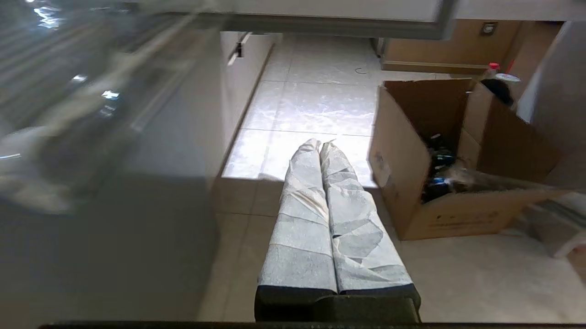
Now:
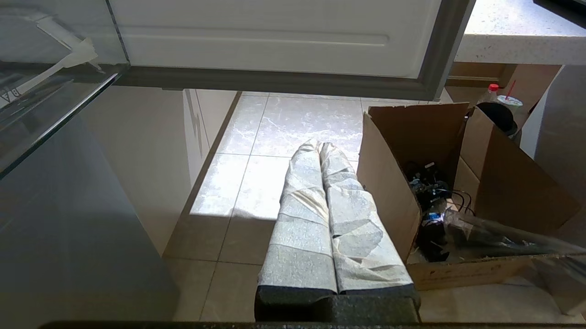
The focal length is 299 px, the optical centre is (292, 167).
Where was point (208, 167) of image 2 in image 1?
[236, 140]
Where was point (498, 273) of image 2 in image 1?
[496, 221]
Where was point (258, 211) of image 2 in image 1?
[283, 176]
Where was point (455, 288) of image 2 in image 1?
[458, 237]
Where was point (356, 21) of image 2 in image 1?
out of view
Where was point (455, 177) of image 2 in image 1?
[458, 146]
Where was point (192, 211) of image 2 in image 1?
[224, 175]
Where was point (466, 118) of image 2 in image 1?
[468, 93]
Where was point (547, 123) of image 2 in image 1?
[539, 96]
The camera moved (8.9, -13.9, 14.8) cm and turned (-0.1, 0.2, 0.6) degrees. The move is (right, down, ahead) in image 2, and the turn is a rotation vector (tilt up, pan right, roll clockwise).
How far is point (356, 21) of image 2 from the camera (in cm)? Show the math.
In image 1: out of view, so can't triangulate
Depth by eye ≈ 27.1 cm
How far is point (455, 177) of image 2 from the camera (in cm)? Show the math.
In image 1: (458, 146)
Lens distortion: small
Without the rotation = (458, 146) rotated by (0.1, -0.2, -0.6) degrees = (456, 144)
Parallax in y = 144 - 177 = -33 px
Pixels from centre = 144 - 167 = -23 px
Depth = (focal length * move down - pixels from centre * move ahead) / parallax = (299 * (-13.9) - (-23) * 14.8) / (-33) = (-4156.1 - (-340.4)) / (-33) = -3815.7 / (-33) = 115.6 cm
